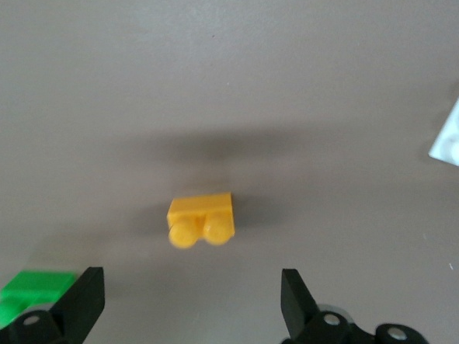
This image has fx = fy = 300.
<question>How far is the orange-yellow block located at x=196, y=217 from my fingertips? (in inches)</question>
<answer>Distance from the claw tips to the orange-yellow block located at x=196, y=217 is estimated at 4.8 in.</answer>
